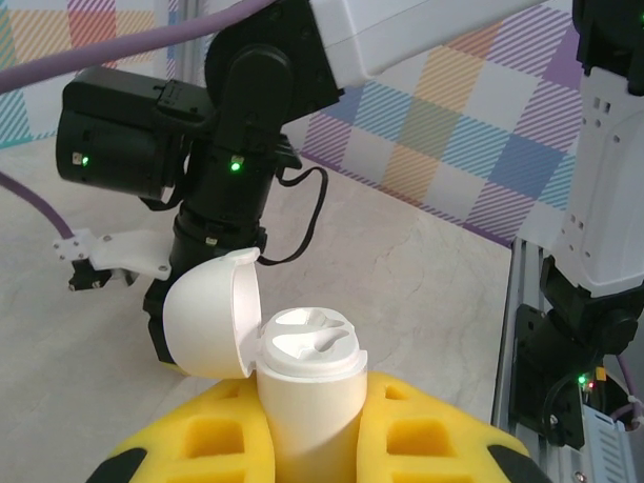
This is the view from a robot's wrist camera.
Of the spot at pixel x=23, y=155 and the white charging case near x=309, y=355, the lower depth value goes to the white charging case near x=309, y=355.
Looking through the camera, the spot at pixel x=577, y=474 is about 37 cm away.
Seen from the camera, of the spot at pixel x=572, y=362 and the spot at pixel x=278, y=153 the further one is the spot at pixel x=572, y=362.
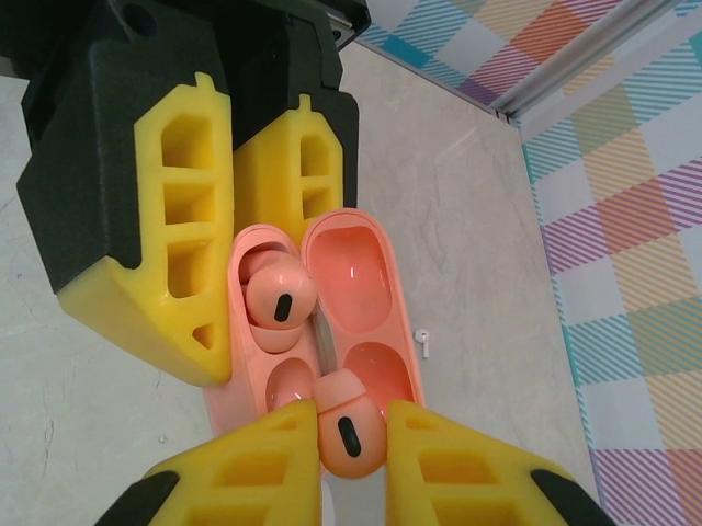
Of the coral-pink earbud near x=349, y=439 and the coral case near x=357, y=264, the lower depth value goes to the coral-pink earbud.
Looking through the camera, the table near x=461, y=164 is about 64 cm away.
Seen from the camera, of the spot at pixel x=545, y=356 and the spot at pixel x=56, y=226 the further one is the spot at pixel x=545, y=356.
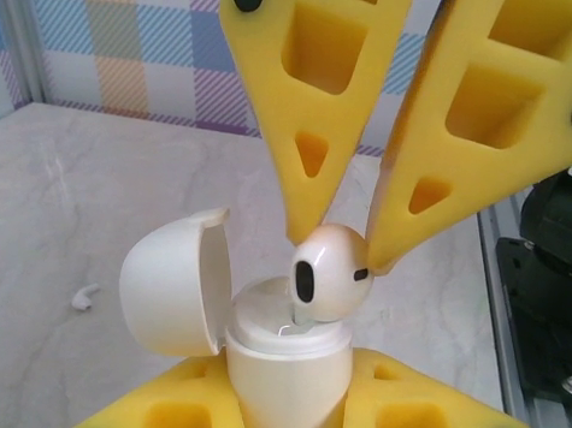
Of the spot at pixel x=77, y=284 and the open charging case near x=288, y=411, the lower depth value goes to the open charging case near x=288, y=411.
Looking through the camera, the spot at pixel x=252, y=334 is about 7 cm away.
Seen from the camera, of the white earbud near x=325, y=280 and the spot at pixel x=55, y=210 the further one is the spot at pixel x=55, y=210.
